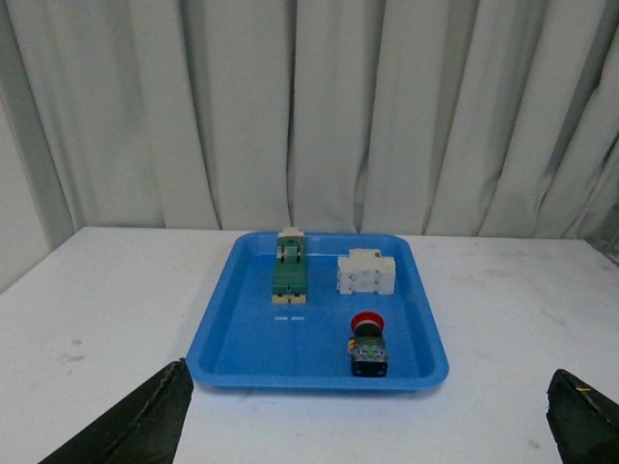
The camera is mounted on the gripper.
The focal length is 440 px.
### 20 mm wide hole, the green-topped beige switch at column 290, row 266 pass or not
nope

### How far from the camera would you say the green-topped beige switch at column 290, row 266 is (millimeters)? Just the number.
601

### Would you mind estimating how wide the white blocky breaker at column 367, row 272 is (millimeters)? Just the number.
76

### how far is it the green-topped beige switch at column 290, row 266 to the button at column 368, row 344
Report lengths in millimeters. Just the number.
185

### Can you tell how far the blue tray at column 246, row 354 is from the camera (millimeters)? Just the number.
496

